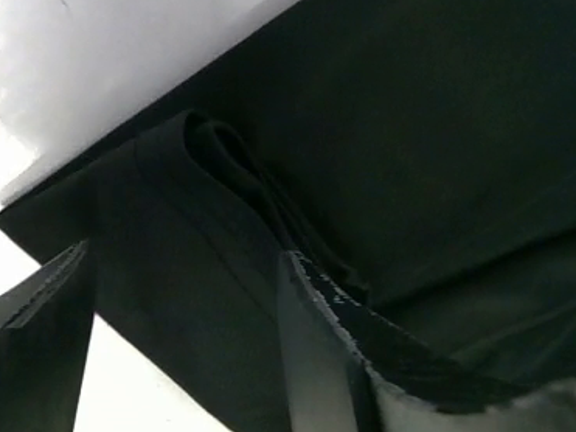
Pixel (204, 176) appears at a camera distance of 0.161m.
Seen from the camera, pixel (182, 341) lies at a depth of 0.198m.
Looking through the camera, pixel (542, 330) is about 0.238m away.
